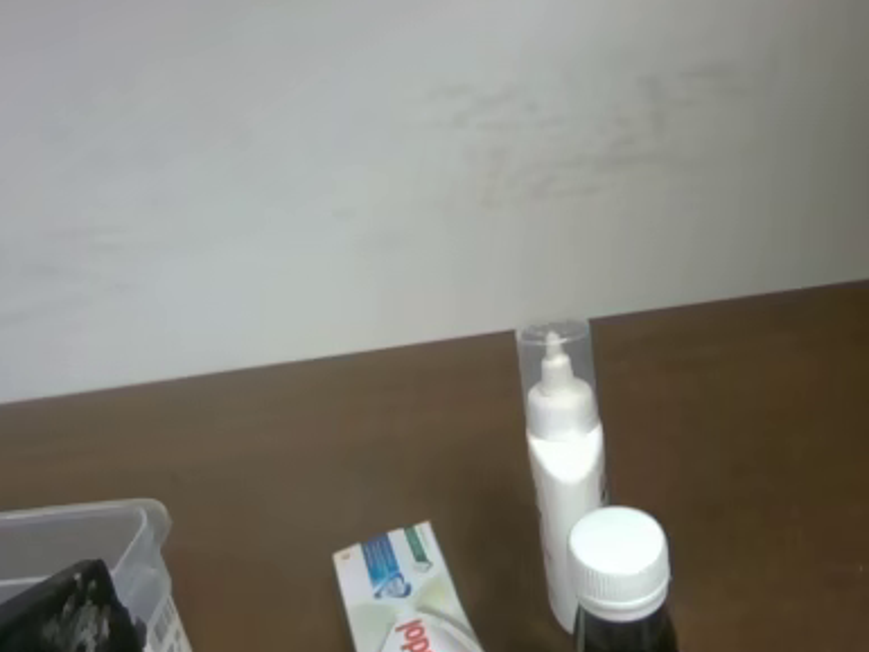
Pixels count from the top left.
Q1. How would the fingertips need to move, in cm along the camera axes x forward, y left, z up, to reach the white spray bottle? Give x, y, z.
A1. [19.6, -3.7, -1.0]

